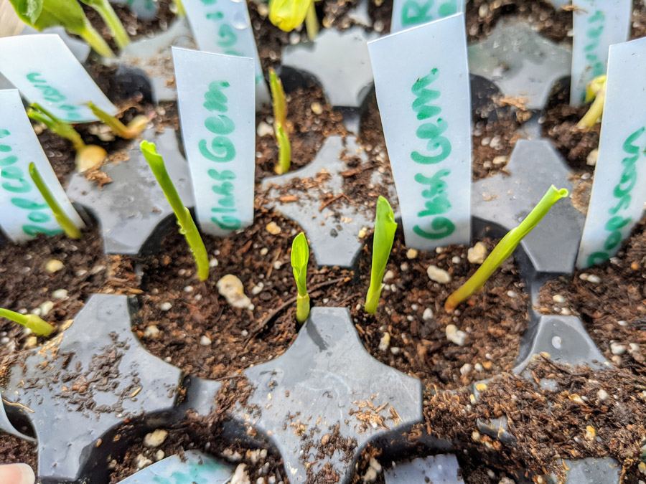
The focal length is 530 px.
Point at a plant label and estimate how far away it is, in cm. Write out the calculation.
Position in the image: (428, 127)
Edge pixels: (418, 26), (437, 246)
Apparent size = √((437 - 418)² + (246 - 26)²) = 221 px
Real size ≈ 5.2 cm
Depth = focal length × real size / apparent size = 530 × 5.2 / 221 = 12.5 cm
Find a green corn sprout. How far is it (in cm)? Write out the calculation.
Position in the image: (178, 209)
Edge pixels: (146, 142), (208, 277)
Apparent size = √((208 - 146)² + (277 - 142)²) = 149 px
Real size ≈ 3.5 cm
Depth = focal length × real size / apparent size = 530 × 3.5 / 149 = 12.4 cm
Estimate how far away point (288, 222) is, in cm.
16.2
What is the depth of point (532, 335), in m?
0.140
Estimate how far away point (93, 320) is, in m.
0.142
